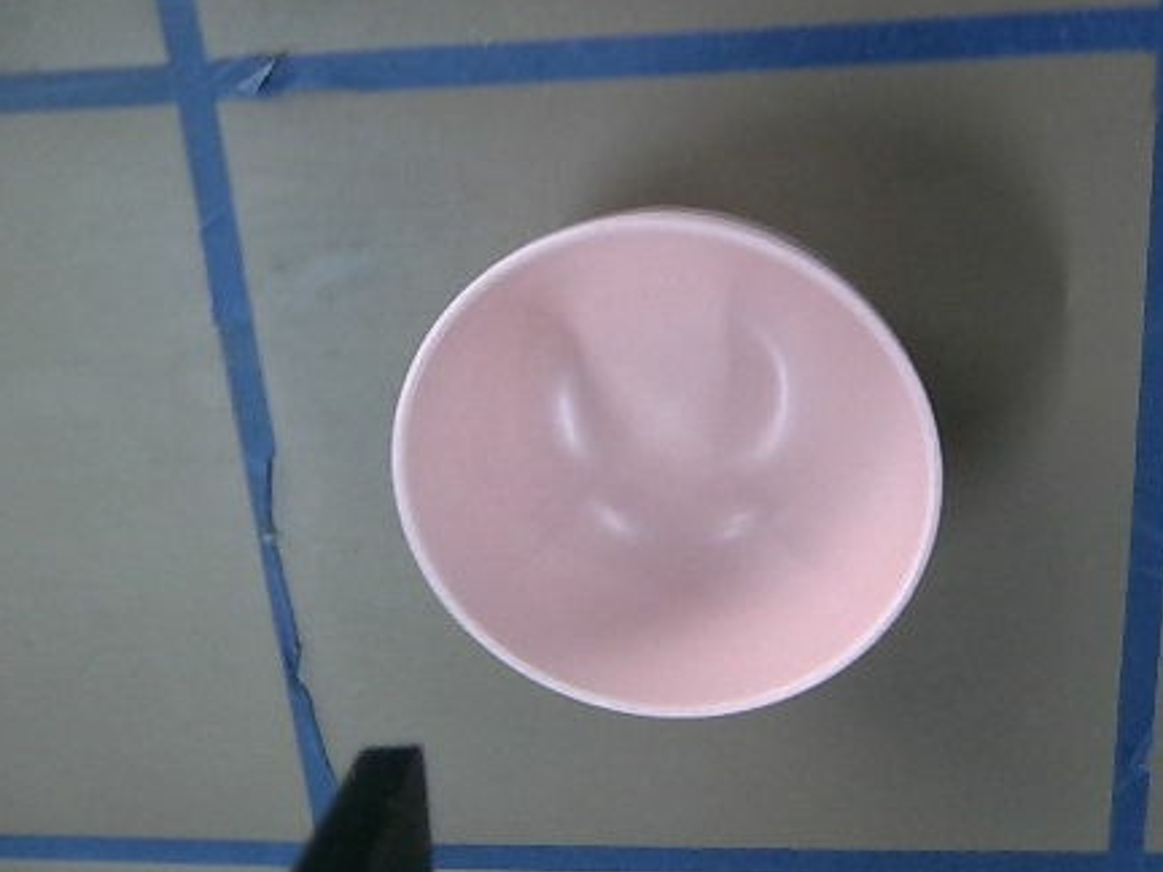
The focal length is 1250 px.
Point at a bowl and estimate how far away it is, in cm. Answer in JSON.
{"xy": [663, 458], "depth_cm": 32.4}
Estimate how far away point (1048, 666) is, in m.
0.339
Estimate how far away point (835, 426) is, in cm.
30.0
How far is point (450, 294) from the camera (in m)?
0.319
